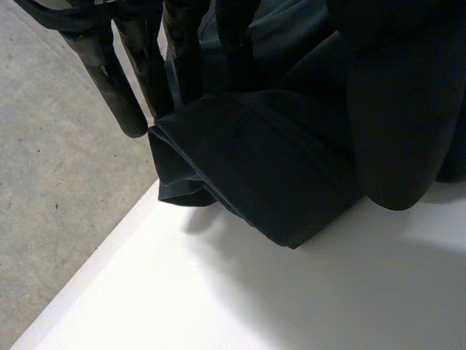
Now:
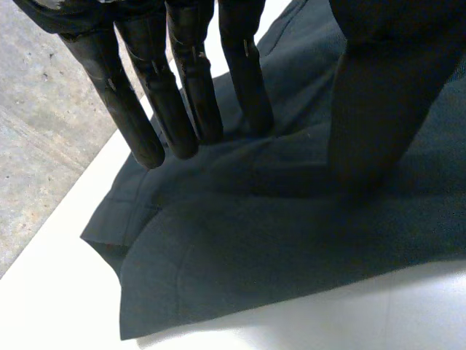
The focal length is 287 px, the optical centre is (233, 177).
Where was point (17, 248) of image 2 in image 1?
[117, 218]
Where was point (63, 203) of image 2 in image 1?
[155, 184]
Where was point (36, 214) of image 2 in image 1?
[133, 190]
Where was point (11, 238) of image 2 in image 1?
[113, 208]
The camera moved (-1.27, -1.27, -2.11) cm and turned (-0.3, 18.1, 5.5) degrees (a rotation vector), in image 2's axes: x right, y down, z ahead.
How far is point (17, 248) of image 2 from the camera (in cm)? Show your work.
Same point in image 1: (117, 218)
Lens distortion: small
With the camera's turn undone = (117, 218) rotated by (0.3, -18.1, -5.5) degrees = (-2, 243)
Shift in x = -2 - 17 = -19 px
Pixels from centre = -2 - 233 = -235 px
Depth = (focal length * move right - pixels from centre * move ahead) / shift = (287 * (-1.27) - (-235) * (-2.11)) / (-19) = (-364.49 - 495.85) / (-19) = -860.34 / (-19) = 45.3 cm
